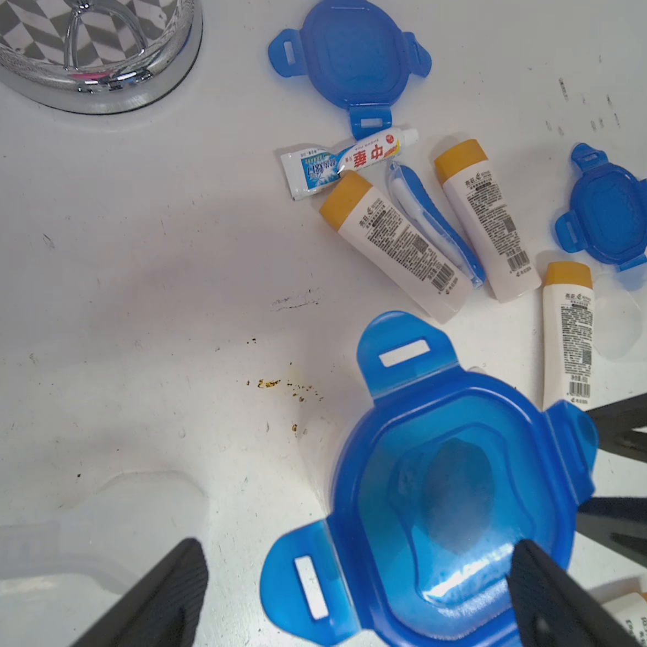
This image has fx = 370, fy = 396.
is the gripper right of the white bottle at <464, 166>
nope
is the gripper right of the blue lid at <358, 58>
nope
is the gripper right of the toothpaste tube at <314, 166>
yep
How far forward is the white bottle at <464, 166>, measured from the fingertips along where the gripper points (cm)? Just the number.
24.7
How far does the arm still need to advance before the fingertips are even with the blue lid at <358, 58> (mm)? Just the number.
282
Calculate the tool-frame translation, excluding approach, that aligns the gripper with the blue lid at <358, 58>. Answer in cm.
right by 1.3, then up by 14.1
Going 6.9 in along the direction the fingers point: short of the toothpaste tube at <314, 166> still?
yep
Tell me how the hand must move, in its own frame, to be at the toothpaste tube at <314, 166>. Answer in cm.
left by 1.9, then up by 7.3, then forward by 22.7
